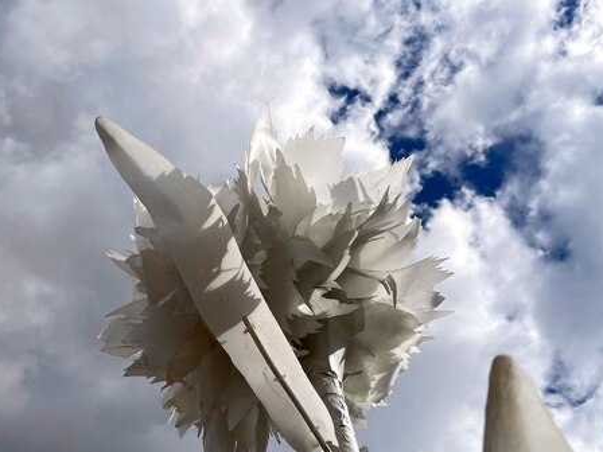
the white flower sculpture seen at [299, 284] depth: 3437 mm
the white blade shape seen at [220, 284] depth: 3080 mm
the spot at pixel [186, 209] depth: 3125 mm
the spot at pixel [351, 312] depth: 3560 mm
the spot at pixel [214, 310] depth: 3093 mm
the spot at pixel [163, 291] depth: 3364 mm
